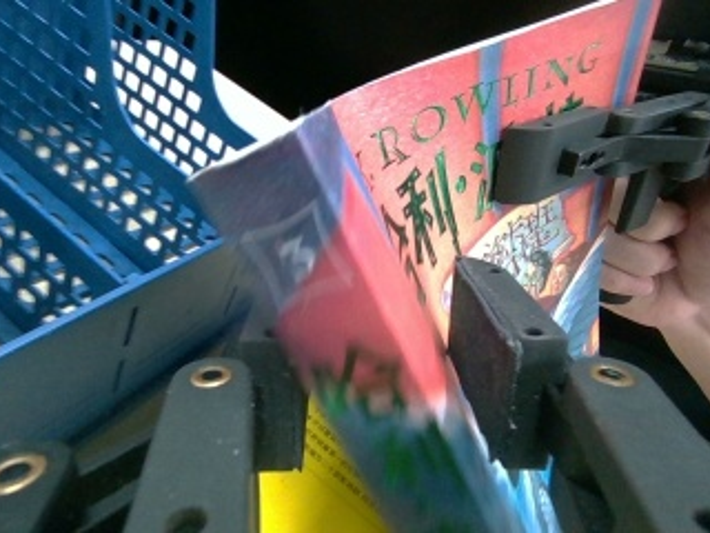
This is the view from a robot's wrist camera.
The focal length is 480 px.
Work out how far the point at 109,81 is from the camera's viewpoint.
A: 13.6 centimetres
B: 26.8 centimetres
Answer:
B: 26.8 centimetres
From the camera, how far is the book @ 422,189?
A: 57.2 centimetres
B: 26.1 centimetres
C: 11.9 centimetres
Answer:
C: 11.9 centimetres
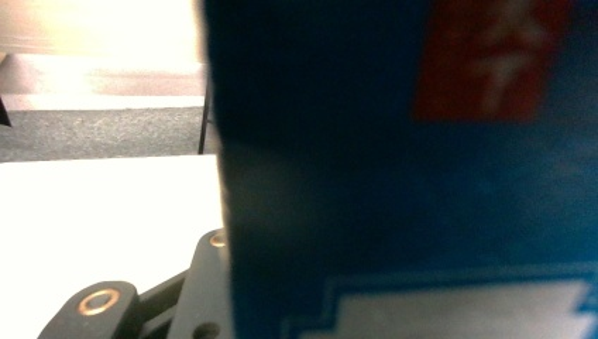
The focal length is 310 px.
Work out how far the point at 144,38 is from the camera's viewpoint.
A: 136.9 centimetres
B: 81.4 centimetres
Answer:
A: 136.9 centimetres
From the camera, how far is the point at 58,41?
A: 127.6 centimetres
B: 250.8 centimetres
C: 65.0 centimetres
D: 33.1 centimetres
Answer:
A: 127.6 centimetres
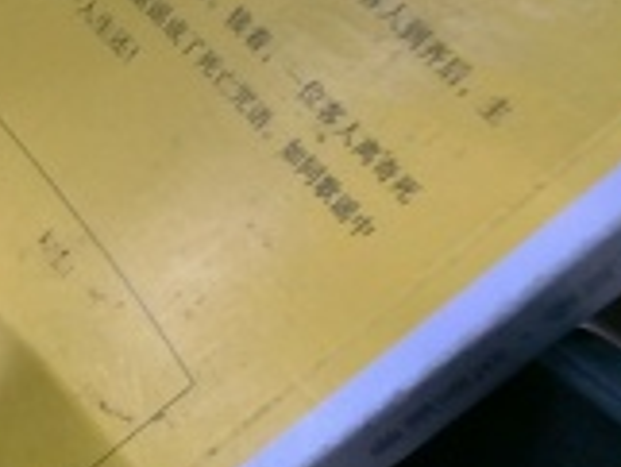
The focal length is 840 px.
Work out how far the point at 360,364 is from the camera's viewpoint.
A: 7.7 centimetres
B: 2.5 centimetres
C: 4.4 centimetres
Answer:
A: 7.7 centimetres
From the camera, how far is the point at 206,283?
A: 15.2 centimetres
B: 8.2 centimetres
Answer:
B: 8.2 centimetres
